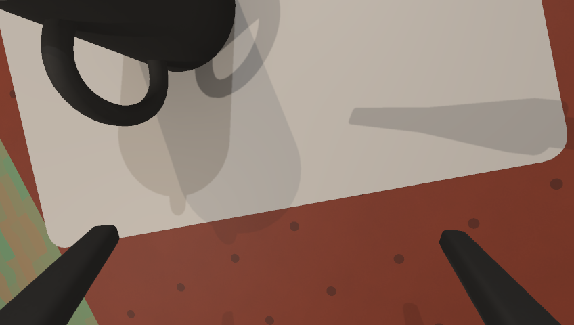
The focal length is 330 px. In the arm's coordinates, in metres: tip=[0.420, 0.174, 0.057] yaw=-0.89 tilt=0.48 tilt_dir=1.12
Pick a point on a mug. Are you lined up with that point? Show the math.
Mug: pixel (129, 34)
Spot straight below the gripper: (315, 190)
Offset right in the image: about -0.075 m
Offset up in the image: about 0.074 m
Image right, in the arm's axes = (cos(yaw), sin(yaw)) = (cos(-0.89), sin(-0.89)) = (0.629, -0.777)
Image up, in the arm's axes = (-sin(yaw), cos(yaw)) = (0.777, 0.629)
Move = offset right * image right + offset up * image up = -0.075 * (0.629, -0.777) + 0.074 * (0.777, 0.629) = (0.010, 0.105) m
New position = tip + move = (0.420, 0.174) + (0.010, 0.105) = (0.430, 0.279) m
Length of the move = sqrt(0.010^2 + 0.105^2) = 0.105 m
Lined up (within 0.02 m)? 0.105 >= 0.02, so no
